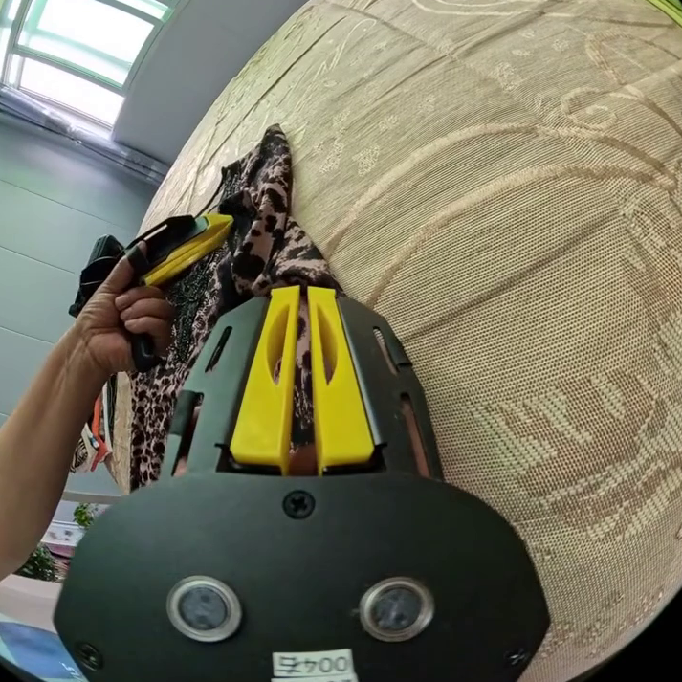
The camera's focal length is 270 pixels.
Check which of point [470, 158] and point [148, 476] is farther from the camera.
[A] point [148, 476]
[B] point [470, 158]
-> [A]
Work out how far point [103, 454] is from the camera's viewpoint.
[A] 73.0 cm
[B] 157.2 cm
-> [A]
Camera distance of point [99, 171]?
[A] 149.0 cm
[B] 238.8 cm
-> [A]
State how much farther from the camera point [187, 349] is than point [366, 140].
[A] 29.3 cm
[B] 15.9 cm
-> [B]
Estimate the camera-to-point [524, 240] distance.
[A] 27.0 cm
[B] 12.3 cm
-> [B]
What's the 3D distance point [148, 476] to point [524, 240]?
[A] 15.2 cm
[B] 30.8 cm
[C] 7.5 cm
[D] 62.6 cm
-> [D]
